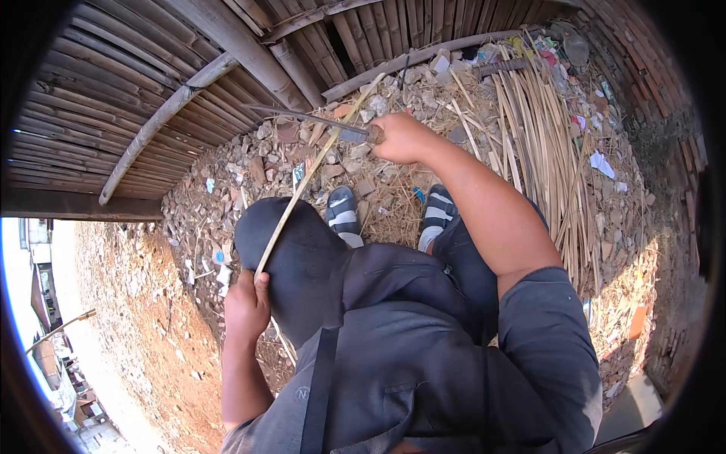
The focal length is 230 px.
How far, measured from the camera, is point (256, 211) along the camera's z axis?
37.6 centimetres

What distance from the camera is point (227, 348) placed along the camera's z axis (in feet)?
0.950

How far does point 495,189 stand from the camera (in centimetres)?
25.7

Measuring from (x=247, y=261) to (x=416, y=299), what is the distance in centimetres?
29.8

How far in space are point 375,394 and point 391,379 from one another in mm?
27

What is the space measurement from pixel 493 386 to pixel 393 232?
1.894 ft

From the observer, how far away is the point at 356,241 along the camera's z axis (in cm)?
66.4

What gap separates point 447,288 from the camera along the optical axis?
34.3cm

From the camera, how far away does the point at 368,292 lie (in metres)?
0.330

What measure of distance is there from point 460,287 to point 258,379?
1.260 feet

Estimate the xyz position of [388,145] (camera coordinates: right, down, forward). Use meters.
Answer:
(0.045, -0.121, 0.343)

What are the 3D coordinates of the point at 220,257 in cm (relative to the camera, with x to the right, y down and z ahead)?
(-58.5, 14.4, 84.8)

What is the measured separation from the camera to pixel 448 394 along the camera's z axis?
0.540ft

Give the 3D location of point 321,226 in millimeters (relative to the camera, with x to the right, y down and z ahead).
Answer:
(-69, 5, 422)

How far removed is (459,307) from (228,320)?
1.258ft

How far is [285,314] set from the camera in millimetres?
389

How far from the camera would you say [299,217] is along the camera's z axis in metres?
0.402
